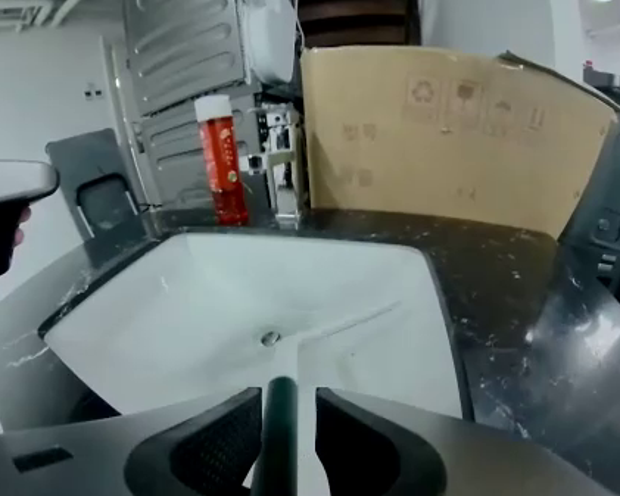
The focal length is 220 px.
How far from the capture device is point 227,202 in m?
0.383

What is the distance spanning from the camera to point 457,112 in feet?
0.898

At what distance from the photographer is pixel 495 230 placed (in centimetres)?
31.7

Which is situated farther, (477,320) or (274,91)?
(274,91)

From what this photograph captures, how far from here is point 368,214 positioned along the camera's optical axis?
38.8 cm

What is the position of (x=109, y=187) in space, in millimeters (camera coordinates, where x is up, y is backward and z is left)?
(560, -1462, 1654)

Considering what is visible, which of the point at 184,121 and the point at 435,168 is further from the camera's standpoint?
the point at 184,121

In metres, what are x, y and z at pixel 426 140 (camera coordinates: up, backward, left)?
(0.168, -0.313, -0.178)

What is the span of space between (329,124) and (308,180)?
0.108 meters

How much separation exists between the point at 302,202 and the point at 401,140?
0.623 ft

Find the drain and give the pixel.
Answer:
[271, 337]

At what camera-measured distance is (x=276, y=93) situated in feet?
2.195

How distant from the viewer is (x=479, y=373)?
0.395ft

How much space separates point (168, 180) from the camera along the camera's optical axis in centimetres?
76.8

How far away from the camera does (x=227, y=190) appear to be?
0.373 m

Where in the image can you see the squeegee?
(268, 490)

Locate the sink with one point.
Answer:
[165,298]

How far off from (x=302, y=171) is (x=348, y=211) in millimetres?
108

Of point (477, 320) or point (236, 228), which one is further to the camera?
point (236, 228)
